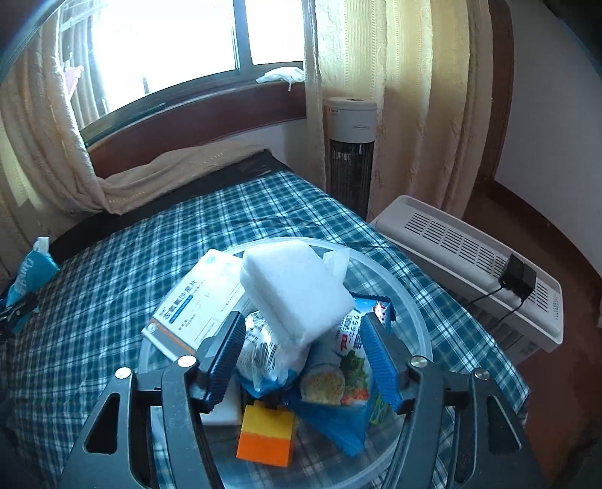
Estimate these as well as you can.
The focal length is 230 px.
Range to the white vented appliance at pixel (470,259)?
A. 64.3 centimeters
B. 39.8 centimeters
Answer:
B
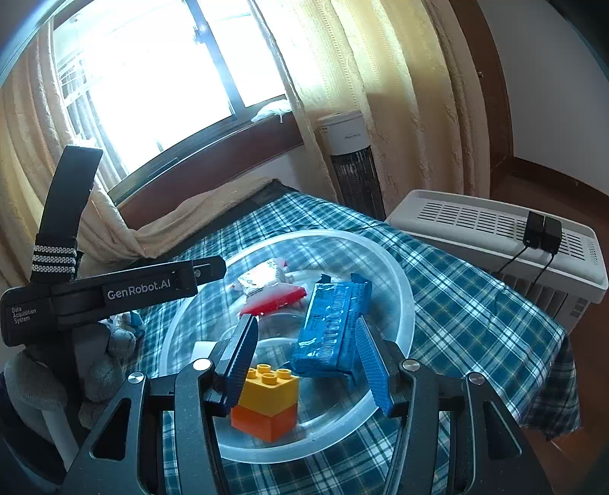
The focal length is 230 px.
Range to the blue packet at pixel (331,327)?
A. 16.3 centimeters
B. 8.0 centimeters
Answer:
A
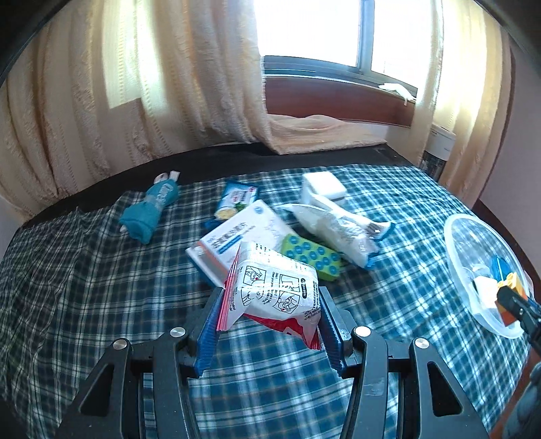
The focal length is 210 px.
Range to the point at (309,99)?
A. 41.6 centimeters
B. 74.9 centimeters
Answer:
A
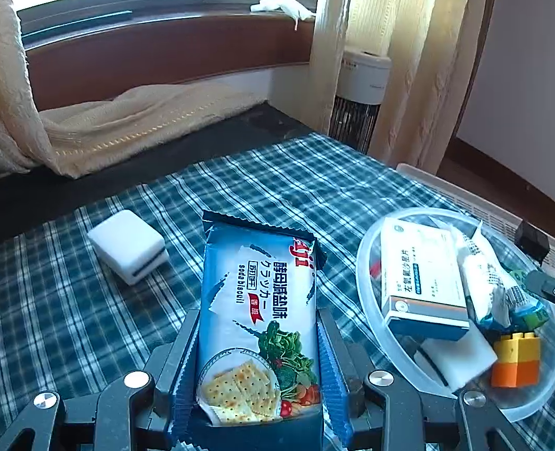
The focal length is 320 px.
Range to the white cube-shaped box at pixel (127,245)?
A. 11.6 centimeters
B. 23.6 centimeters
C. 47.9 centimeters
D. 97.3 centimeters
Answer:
B
